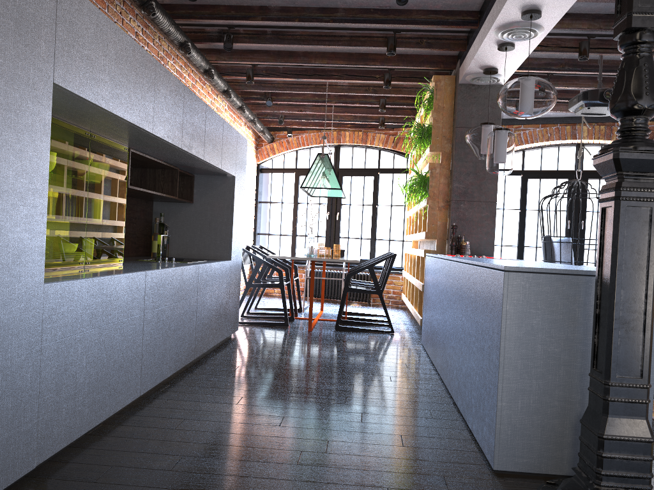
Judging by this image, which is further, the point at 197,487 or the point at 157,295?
the point at 157,295

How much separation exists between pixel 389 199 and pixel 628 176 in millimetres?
44087

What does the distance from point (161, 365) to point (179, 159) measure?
144 centimetres

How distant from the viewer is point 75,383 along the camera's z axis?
7.47 ft

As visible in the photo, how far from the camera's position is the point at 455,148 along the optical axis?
5.20m

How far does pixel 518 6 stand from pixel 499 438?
2.61 metres

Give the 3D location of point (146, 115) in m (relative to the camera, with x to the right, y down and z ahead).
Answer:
(-0.91, -0.67, 2.86)

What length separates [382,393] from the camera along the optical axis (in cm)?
342

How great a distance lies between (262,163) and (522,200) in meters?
4.10

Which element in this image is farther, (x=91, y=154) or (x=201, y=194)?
(x=201, y=194)

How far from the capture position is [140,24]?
4427 mm

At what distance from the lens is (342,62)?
5.43 m

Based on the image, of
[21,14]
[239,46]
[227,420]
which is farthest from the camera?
[239,46]

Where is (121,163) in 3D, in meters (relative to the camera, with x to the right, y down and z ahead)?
(-1.22, -0.50, 3.36)

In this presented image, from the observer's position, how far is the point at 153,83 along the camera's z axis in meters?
2.93

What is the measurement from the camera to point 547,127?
7614 millimetres

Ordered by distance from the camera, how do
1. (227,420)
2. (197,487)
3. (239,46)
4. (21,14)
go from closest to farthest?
(21,14) < (197,487) < (227,420) < (239,46)

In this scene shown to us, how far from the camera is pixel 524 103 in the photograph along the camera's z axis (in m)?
3.45

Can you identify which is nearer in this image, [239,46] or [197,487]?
[197,487]

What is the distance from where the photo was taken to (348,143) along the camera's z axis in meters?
8.65

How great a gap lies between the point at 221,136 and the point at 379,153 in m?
4.62

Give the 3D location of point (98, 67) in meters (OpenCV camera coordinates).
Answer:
(-0.94, -0.75, 2.33)

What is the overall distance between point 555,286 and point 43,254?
194 centimetres
